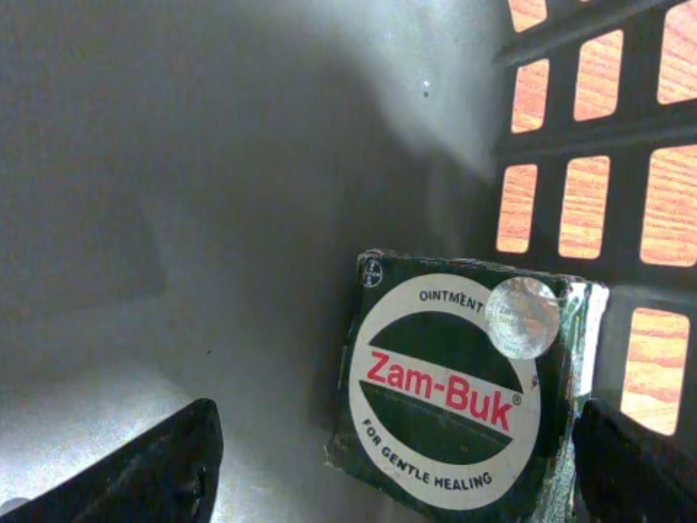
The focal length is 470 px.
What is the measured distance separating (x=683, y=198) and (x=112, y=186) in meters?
0.136

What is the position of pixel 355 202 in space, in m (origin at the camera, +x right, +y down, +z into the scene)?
(0.002, -0.018, 0.148)

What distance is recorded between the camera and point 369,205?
14.9 centimetres

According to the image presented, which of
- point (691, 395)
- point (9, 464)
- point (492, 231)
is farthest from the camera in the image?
point (492, 231)

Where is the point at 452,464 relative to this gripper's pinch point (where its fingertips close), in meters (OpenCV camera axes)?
(0.016, 0.014, 0.015)

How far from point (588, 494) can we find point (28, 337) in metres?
0.127

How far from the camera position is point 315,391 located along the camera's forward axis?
145 millimetres

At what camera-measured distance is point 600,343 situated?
0.363ft

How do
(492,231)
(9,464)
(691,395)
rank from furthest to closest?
(492,231) > (9,464) > (691,395)

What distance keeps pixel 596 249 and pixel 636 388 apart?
0.035 m

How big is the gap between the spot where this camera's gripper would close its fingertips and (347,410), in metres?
0.040

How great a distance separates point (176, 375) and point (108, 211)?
1.81 inches

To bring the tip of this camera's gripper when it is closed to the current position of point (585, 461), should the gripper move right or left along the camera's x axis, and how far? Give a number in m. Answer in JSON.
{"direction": "right", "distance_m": 0.035}

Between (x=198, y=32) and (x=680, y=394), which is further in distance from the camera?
(x=198, y=32)

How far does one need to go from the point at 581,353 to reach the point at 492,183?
70 millimetres

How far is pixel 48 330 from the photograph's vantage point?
120mm

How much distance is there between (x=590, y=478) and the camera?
79mm

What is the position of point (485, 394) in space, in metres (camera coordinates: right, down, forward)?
(0.031, 0.030, 0.104)

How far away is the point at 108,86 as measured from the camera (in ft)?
0.402

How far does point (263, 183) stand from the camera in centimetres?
13.8

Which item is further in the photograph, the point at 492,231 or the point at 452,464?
the point at 492,231

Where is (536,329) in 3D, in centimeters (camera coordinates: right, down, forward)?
(4.0, 1.4, 9.7)

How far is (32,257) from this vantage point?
0.389 feet

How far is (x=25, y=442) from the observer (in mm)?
119

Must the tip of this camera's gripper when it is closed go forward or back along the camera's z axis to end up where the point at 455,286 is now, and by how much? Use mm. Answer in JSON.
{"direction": "forward", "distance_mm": 18}

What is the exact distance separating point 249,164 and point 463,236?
0.073 m

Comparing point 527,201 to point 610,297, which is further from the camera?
point 527,201
